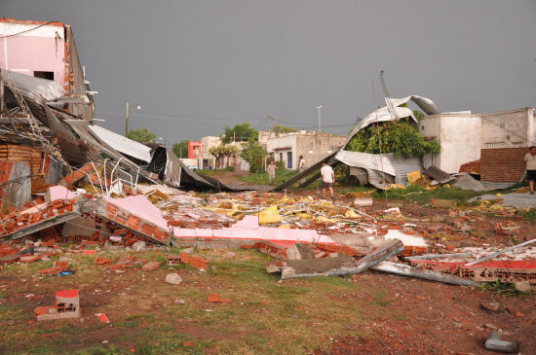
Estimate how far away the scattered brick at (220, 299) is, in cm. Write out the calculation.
Endpoints: (207, 299), (230, 300)
True size ≈ 24.0 cm
Size in the image = √((230 − 207)² + (300 − 299)²) = 23 px
Focal length ≈ 380 px
Depth = focal length × true size / size in the image = 380 × 24.0 / 23 = 396.5 cm
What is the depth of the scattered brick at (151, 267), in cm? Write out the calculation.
Endpoints: (141, 266), (160, 266)
True size ≈ 23.8 cm
Size in the image = 160 − 141 = 19 px
Depth = focal length × true size / size in the image = 380 × 23.8 / 19 = 476.0 cm
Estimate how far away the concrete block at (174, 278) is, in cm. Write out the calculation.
Endpoints: (164, 279), (182, 279)
True size ≈ 20.9 cm
Size in the image = 182 − 164 = 18 px
Depth = focal length × true size / size in the image = 380 × 20.9 / 18 = 441.2 cm
